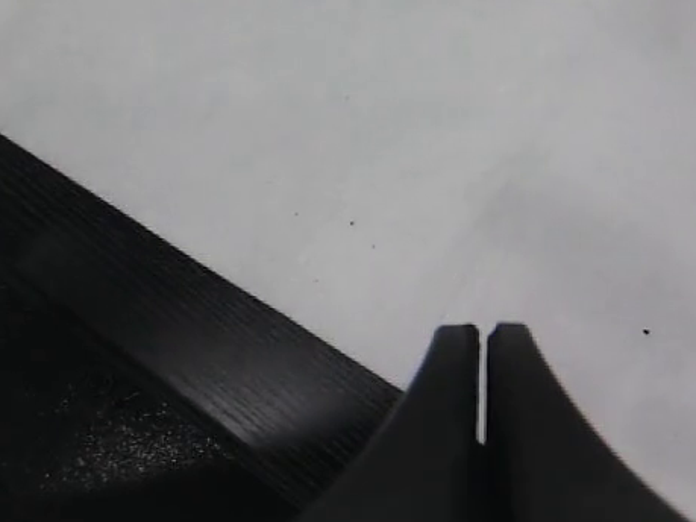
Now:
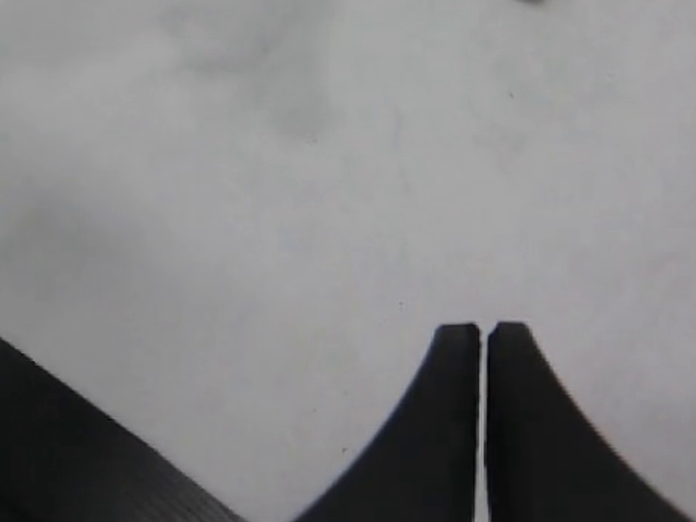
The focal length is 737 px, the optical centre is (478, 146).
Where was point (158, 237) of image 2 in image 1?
[126, 45]
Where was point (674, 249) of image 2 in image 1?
[589, 57]
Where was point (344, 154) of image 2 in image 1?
out of view
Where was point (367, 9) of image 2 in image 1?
out of view
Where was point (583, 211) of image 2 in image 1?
[511, 25]
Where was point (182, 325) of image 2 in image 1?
[149, 120]
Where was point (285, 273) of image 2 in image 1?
[242, 77]
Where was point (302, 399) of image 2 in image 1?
[256, 181]
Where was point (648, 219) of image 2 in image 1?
[568, 31]
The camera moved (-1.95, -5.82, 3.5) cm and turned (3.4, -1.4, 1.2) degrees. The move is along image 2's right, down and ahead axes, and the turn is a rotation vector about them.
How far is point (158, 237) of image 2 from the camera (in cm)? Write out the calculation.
Same point in image 1: (126, 45)
Lens distortion: small
Corrected for the turn = (126, 45) rotated by (-3.4, 1.4, -1.2) degrees = (148, 97)
Shift in y = 97 - 237 = -140 px
Pixels from centre = 97 - 146 = -49 px
Depth = (focal length · move down - pixels from centre · move ahead) / shift = (737 · (-5.82) - (-49) · 3.5) / (-140) = (-4289.34 - (-171.5)) / (-140) = -4117.84 / (-140) = 29.4 cm
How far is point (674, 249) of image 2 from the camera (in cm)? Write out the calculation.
Same point in image 1: (589, 57)
Lens distortion: small
Corrected for the turn = (589, 57) rotated by (-3.4, 1.4, -1.2) degrees = (605, 98)
Shift in y = 98 - 249 = -151 px
Pixels from centre = 98 - 146 = -48 px
Depth = (focal length · move down - pixels from centre · move ahead) / shift = (737 · (-5.82) - (-48) · 3.5) / (-151) = (-4289.34 - (-168)) / (-151) = -4121.34 / (-151) = 27.3 cm
